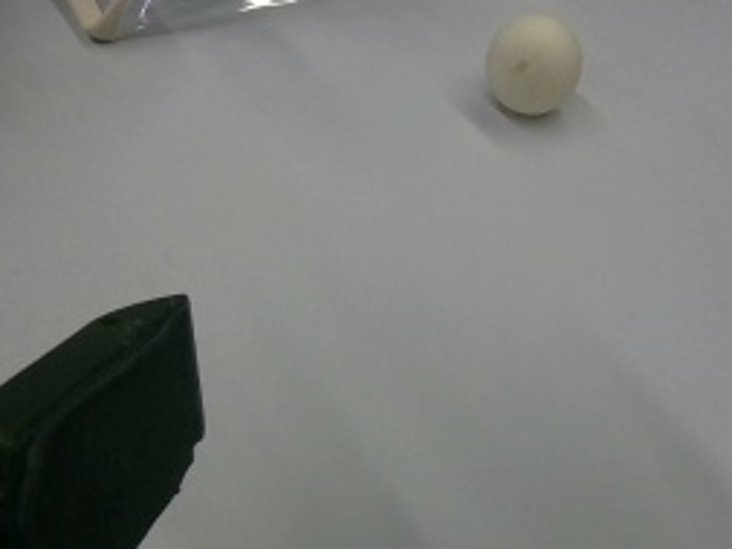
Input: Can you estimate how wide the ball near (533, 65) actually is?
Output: About 3.7 cm, judging by the image.
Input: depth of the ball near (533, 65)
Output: It's roughly 24.4 cm from the lens.
